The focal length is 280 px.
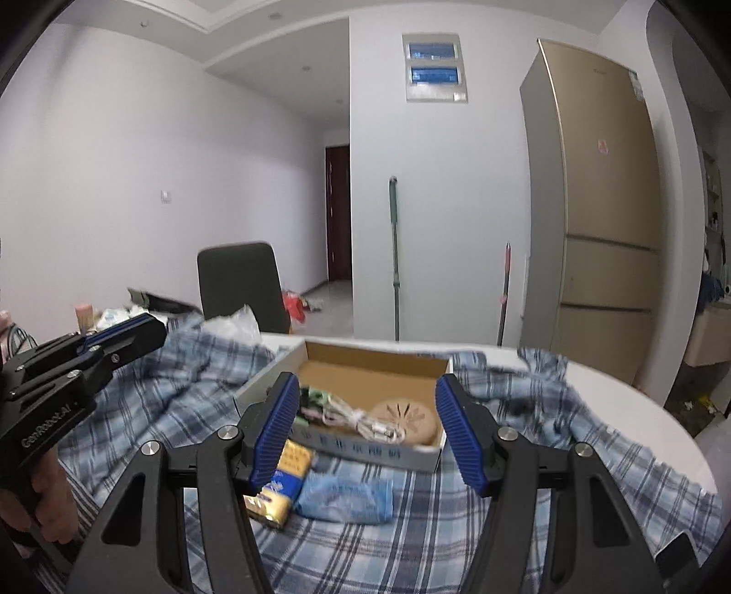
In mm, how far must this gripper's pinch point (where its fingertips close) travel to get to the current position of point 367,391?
270

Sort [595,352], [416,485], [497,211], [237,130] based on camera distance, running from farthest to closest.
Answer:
[237,130], [497,211], [595,352], [416,485]

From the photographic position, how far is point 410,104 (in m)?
1.200

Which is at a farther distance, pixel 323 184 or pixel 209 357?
pixel 323 184

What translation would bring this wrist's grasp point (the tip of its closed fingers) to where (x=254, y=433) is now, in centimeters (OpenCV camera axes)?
(-3.6, 0.4, -5.1)

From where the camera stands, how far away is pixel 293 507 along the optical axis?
190 mm

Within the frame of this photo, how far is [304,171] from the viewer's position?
339.3 cm

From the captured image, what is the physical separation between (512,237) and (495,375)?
1.160 metres

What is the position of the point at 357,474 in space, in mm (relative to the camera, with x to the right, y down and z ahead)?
(-6, 170, 246)

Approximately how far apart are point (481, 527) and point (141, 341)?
281 mm

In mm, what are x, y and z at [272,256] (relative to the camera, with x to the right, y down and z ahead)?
(-400, -212, 1171)

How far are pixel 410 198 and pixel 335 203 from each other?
299.2cm

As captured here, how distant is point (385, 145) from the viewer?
51.37 inches

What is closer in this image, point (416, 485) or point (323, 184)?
point (416, 485)

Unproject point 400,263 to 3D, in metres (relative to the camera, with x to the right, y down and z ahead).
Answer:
(0.191, -0.217, 1.461)

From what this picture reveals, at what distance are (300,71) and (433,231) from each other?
206.2 cm

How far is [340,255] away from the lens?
4.303 m

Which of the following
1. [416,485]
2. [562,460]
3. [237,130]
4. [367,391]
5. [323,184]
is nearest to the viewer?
[562,460]

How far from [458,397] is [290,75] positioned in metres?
2.946

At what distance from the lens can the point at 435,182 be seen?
1.298 m

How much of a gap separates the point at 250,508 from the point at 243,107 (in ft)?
9.728

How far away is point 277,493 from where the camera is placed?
191mm

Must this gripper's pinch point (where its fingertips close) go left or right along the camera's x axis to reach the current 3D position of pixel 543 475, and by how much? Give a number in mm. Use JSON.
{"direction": "right", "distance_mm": 53}

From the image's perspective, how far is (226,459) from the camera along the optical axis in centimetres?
6.5

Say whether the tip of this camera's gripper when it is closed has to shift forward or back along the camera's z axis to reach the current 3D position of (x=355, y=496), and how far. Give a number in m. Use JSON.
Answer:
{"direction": "forward", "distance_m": 0.064}

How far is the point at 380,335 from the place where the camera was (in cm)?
160.1

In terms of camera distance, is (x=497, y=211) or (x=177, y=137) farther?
(x=177, y=137)
